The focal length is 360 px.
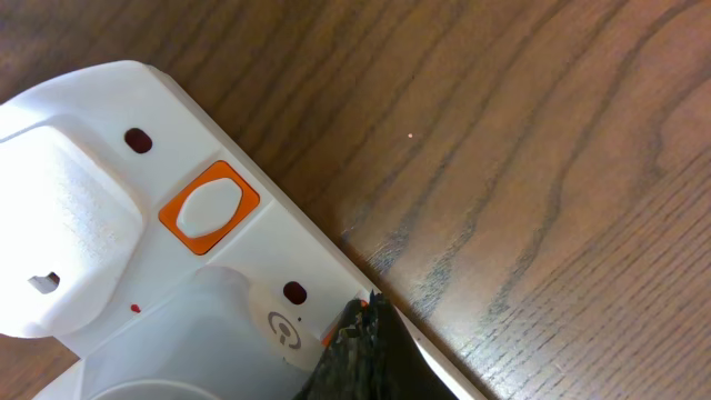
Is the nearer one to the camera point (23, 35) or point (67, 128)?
point (67, 128)

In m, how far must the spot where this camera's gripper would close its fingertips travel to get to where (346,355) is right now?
0.030

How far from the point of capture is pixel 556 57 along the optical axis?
0.393 ft

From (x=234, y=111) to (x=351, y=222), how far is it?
52mm

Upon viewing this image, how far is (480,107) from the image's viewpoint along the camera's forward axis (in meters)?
0.120

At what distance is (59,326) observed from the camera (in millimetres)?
90

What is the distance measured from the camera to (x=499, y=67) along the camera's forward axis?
119 millimetres

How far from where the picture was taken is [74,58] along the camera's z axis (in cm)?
10.8

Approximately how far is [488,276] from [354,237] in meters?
0.051

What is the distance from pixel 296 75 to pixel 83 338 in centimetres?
9.4

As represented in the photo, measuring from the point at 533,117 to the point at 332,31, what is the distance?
0.239 ft

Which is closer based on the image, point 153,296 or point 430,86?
point 153,296

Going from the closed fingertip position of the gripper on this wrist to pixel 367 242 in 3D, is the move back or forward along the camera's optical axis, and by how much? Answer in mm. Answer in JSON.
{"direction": "forward", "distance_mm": 29}

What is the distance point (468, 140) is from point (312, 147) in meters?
0.052

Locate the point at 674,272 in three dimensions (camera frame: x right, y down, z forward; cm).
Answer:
(12.2, 2.8, 13.5)

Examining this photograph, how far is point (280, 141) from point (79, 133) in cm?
5.2

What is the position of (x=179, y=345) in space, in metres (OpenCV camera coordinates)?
(-0.032, 0.027, 0.066)

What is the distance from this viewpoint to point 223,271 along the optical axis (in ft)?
0.259

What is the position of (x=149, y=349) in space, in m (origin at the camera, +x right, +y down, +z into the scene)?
(-0.037, 0.028, 0.066)

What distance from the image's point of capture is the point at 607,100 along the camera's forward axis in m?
0.123

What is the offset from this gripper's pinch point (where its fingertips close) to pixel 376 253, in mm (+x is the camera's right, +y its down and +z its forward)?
(8, -16, 30)

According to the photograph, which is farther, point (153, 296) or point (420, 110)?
point (420, 110)

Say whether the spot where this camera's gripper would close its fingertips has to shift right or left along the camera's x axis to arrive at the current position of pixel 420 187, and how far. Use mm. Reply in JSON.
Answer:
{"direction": "right", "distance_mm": 23}

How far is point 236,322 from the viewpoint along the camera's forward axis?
0.069 meters

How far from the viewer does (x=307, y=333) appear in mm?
86
